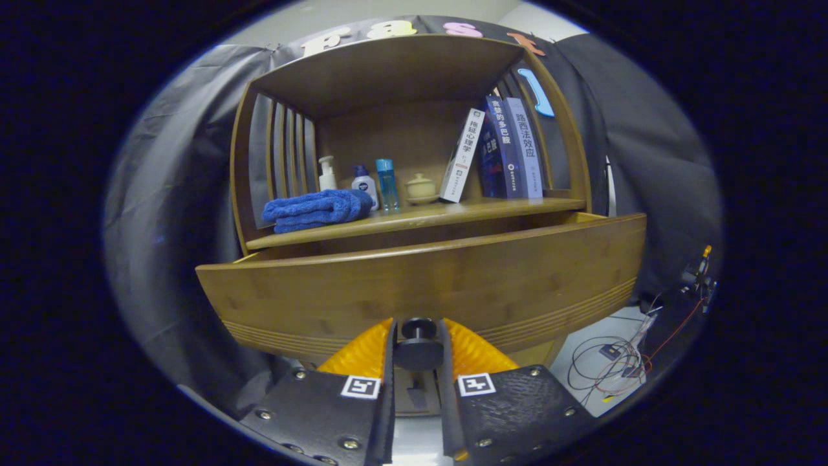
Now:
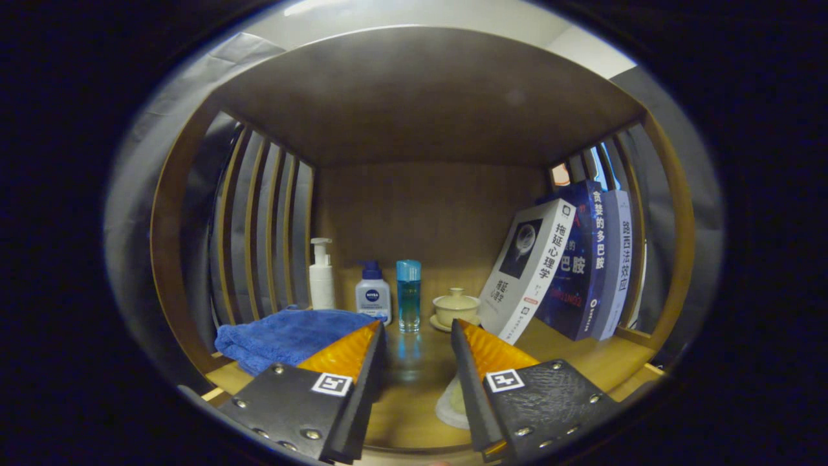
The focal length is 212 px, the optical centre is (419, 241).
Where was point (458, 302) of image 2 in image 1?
[420, 179]
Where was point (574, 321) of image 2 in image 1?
[502, 184]
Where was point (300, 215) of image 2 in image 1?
[309, 155]
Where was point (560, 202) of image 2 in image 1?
[472, 110]
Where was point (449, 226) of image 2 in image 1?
[412, 142]
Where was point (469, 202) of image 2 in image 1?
[424, 125]
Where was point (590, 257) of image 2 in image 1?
[497, 137]
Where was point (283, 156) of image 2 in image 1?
[295, 115]
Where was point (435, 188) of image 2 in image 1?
[398, 119]
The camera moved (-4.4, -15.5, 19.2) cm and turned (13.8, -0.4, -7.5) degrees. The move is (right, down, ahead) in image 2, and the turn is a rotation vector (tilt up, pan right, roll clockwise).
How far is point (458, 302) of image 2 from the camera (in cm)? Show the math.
In image 1: (420, 179)
Lens distortion: too large to triangulate
Depth by eye ≈ 32.0 cm
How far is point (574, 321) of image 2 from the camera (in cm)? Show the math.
In image 1: (502, 184)
Lens distortion: too large to triangulate
Depth by eye ≈ 23.5 cm
